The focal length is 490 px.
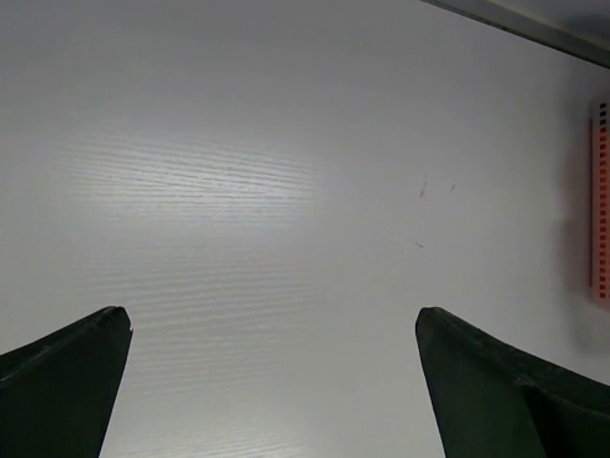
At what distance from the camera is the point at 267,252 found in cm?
39.5

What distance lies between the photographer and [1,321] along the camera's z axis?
0.961 ft

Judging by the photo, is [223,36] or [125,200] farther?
[223,36]

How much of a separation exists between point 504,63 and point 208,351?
46.0cm

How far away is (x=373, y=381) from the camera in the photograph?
1.466 feet

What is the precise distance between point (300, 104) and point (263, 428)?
0.270 metres

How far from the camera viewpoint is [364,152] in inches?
17.93

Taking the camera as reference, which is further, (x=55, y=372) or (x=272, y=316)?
(x=272, y=316)

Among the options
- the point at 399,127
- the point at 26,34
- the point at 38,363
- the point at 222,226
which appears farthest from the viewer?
the point at 399,127

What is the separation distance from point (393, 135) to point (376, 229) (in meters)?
0.093

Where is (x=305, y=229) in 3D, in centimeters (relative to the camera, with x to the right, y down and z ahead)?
(0.0, 0.0, 41.5)

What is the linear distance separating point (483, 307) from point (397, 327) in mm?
127

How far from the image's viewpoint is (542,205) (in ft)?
1.964

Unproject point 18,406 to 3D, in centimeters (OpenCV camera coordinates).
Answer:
(-5.3, 3.3, 8.6)

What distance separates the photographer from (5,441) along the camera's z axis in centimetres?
8.2

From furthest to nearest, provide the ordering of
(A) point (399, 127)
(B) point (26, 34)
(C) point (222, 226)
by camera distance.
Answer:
(A) point (399, 127) > (C) point (222, 226) > (B) point (26, 34)

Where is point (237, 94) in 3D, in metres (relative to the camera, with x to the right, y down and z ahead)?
(-0.053, -0.105, 0.390)

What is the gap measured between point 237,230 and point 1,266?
16.3cm

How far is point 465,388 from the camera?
11.0 cm

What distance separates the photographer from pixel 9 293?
0.296m

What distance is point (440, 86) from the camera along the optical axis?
1.689 ft

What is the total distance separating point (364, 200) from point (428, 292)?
0.120m

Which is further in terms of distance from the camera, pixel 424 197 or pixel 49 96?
pixel 424 197
